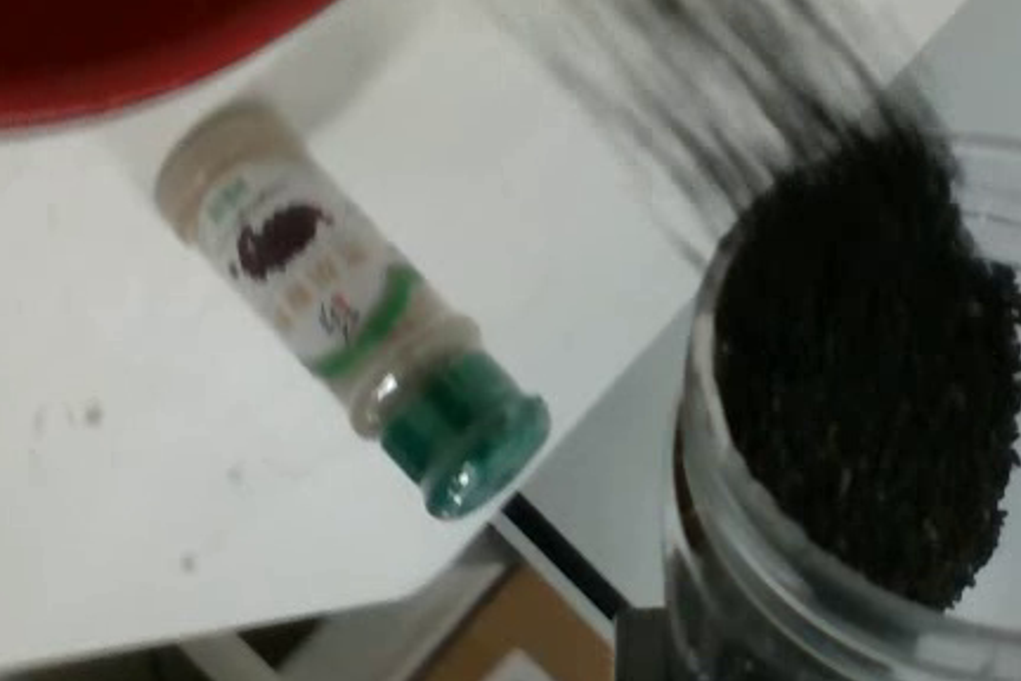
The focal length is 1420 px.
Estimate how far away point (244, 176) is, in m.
0.330
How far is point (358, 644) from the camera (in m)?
1.199
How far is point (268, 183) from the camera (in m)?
0.331
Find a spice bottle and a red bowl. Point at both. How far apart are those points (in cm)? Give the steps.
Spice bottle: pixel (244, 197), depth ≈ 33.0 cm
Red bowl: pixel (20, 31), depth ≈ 19.5 cm
Offset across the image ≈ 1.0 cm
Depth offset = 33.0 - 19.5 = 13.5 cm
Straight-line distance = √(offset across the image² + depth offset²) = √(1.0² + 13.5²) = 13.5 cm
